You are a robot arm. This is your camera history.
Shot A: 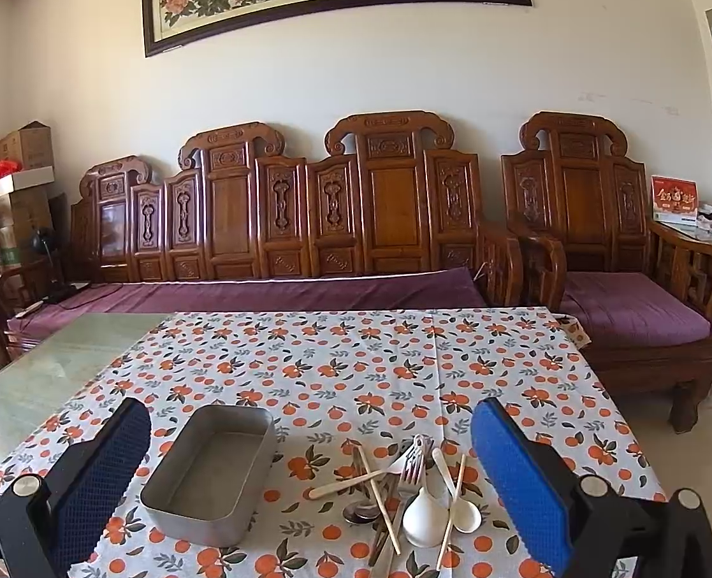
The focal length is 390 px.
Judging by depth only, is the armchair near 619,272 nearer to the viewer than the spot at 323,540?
Nope.

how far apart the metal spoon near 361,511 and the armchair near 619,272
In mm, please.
1535 millimeters.

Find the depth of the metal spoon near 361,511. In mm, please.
396 millimeters.

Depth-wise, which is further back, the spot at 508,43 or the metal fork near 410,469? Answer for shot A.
The spot at 508,43.

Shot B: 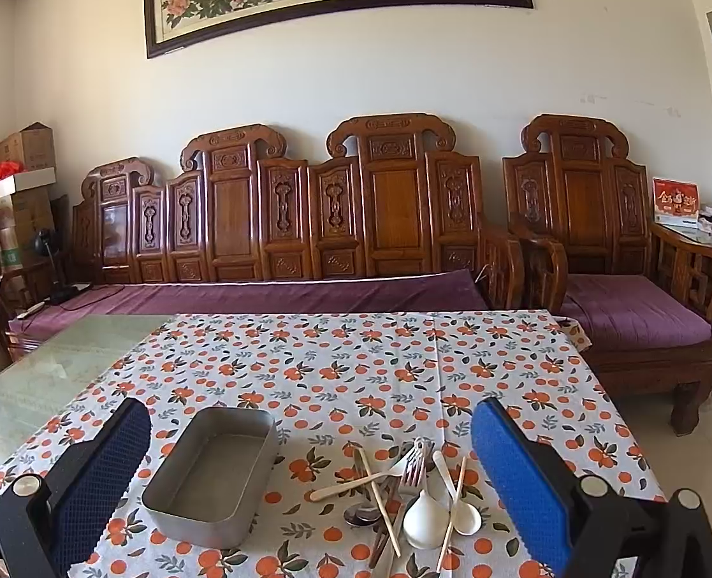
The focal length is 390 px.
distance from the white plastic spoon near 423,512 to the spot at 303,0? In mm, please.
1820 millimeters.

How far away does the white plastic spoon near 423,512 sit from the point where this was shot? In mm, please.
383 millimeters.

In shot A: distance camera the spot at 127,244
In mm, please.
1755 millimeters.

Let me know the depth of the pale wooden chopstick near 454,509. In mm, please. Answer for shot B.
393 millimeters.

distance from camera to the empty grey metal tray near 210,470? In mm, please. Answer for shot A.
468 millimeters.

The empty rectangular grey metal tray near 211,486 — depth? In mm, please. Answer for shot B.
445 millimeters.

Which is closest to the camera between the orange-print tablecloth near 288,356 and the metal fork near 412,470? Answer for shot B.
The metal fork.

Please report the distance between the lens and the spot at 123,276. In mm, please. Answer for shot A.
1772 millimeters.

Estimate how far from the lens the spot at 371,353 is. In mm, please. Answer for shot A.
768 millimeters.

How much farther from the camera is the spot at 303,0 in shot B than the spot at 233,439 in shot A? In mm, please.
836 millimeters.

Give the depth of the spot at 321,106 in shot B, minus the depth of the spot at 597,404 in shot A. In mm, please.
1004 millimeters.

